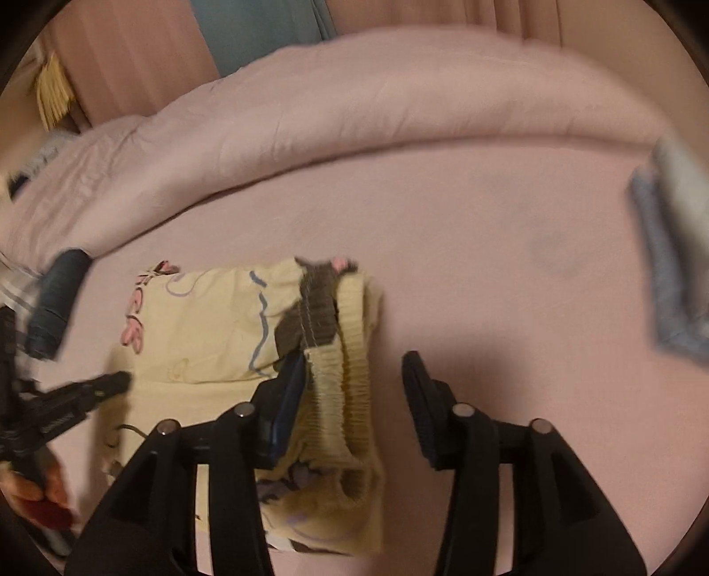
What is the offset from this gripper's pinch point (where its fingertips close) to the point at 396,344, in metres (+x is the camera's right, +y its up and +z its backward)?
(0.028, -0.003, -0.064)

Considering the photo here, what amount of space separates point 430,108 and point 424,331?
25.8 centimetres

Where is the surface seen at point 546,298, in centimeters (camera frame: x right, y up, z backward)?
(15.9, -0.7, -18.8)

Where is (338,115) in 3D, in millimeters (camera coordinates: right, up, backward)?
(-22, 215, -284)

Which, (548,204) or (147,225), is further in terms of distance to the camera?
(147,225)

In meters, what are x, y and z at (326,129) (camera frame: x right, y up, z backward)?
(-0.035, 0.191, -0.280)

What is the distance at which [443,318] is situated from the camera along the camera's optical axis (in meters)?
0.198

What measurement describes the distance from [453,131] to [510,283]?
0.187 m

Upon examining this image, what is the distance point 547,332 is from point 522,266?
67 millimetres

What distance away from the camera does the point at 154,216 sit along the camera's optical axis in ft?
1.025

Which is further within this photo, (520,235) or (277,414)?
(520,235)

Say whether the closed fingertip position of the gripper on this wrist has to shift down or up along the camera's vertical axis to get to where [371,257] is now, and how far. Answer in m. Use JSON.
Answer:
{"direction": "up", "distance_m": 0.066}

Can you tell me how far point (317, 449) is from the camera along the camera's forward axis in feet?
0.373

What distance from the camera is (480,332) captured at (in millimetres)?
185

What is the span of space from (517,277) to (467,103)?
0.226 meters

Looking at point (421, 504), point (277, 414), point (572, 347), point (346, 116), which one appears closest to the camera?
point (277, 414)

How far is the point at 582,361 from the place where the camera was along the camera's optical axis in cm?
15.0

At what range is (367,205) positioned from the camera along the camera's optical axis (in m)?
0.282

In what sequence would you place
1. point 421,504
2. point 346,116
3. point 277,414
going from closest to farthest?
1. point 277,414
2. point 421,504
3. point 346,116

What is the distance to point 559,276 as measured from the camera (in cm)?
19.6

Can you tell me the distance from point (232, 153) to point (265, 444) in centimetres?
35.1

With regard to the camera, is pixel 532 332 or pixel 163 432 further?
pixel 532 332

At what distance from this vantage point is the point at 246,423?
0.242 ft

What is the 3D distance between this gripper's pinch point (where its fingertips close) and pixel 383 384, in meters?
0.058

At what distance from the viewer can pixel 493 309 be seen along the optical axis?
193 millimetres

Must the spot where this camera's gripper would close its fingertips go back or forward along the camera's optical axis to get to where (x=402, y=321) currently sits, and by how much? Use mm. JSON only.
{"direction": "forward", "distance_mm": 75}

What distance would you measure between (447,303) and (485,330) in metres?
0.037
